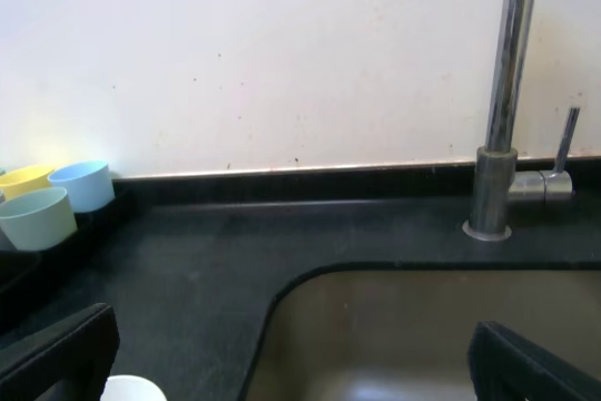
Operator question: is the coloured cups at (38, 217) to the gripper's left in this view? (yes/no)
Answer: yes
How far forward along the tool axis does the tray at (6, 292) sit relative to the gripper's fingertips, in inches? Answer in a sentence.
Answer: Projected onto the approach axis, the distance from the fingertips to the tray at (6, 292) comes to 7.5 inches.
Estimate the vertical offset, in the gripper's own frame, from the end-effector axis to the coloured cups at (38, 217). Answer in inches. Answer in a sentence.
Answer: The up/down move of the end effector in its own frame that lines it up with the coloured cups at (38, 217) is 4.8 inches down.
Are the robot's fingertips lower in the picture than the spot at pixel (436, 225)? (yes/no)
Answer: Yes.
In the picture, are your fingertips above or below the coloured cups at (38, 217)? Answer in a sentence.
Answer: In the picture, the fingertips are below the coloured cups at (38, 217).
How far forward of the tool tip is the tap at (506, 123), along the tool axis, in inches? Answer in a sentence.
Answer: The fingertips would come level with the tap at (506, 123) after a forward move of 11.1 inches.
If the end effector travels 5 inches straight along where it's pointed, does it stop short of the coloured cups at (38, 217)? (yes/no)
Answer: yes
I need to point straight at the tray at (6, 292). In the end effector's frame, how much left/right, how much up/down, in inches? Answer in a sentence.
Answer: In the tool frame, pointing the fingers straight at the tray at (6, 292) calls for a shift of 11.0 inches left and 6.4 inches down.
